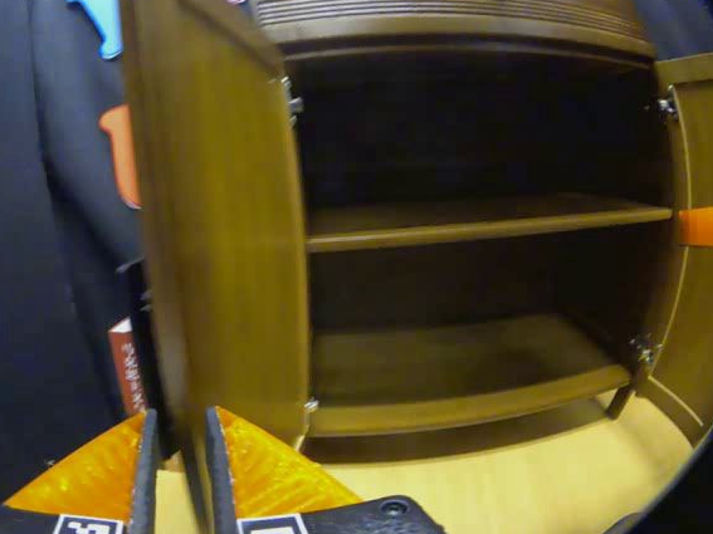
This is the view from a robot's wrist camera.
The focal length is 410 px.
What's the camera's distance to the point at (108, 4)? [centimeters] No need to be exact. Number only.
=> 59
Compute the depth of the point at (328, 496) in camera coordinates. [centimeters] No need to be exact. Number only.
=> 8
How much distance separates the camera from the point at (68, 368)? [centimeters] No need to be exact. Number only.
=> 69
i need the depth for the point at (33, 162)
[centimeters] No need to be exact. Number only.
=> 59
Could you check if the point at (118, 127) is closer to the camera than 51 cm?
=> No.
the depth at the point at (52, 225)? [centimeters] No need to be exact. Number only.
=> 65
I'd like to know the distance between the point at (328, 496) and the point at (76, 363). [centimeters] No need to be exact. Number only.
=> 89
